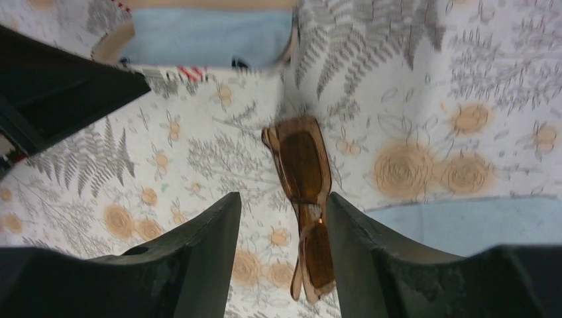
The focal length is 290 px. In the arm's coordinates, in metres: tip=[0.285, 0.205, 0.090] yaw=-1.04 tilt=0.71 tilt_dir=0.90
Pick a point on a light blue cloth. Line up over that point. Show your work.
Light blue cloth: pixel (184, 36)
Spot straight below the gripper: (310, 166)
Offset right in the picture ~ -0.092 m
Offset up in the picture ~ 0.094 m
Picture right, in the arm's axes = (cos(yaw), sin(yaw)) = (cos(-1.04), sin(-1.04)) = (0.506, -0.862)
Picture up, in the arm's axes = (-sin(yaw), cos(yaw)) = (0.862, 0.506)
Move = offset right * picture right + offset up * picture up = -0.092 * (0.506, -0.862) + 0.094 * (0.862, 0.506) = (0.034, 0.127) m
New position = tip + move = (0.285, 0.205) + (0.034, 0.127) = (0.319, 0.332) m
Distance to move = sqrt(0.034**2 + 0.127**2) = 0.131 m
Lined up before the move (within 0.02 m)? 0.131 >= 0.02, so no
